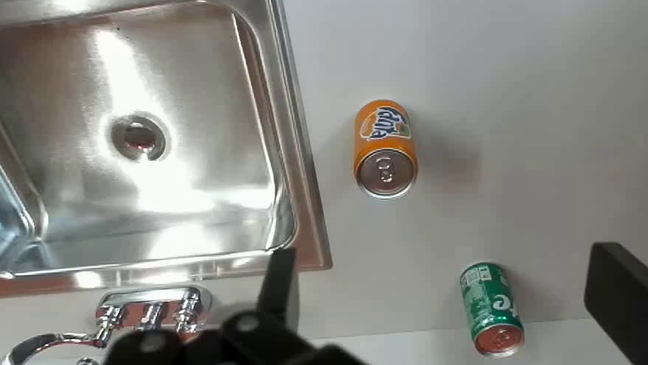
the orange can span across (meters): 0.05
nearest to cam (the sink|the desk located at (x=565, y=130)): desk
the orange can located at (x=385, y=149) to the desk dist (meters): 0.21
depth at the orange can (meters): 0.48
